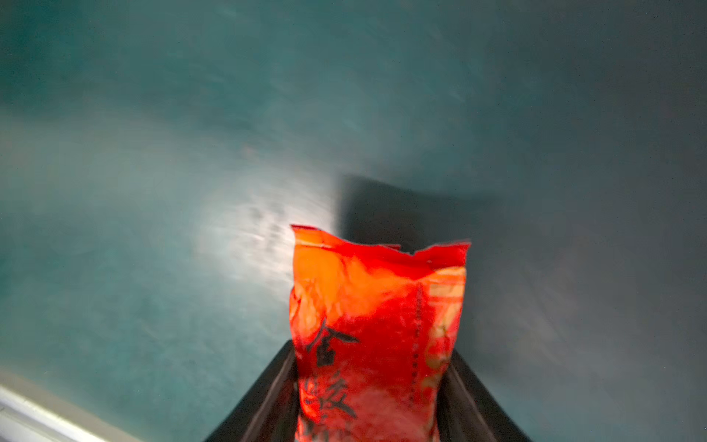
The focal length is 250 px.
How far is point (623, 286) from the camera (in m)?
0.092
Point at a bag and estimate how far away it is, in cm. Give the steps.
Pixel: (374, 319)
Opposite edges: (291, 333), (452, 349)
Size in the image = √((452 - 291)² + (349 - 333)²) = 162 px
Actual size ≈ 5.1 cm
Depth = focal length × actual size / size in the image = 250 × 5.1 / 162 = 7.9 cm
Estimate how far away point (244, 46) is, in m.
0.098
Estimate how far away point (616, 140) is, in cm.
8.5
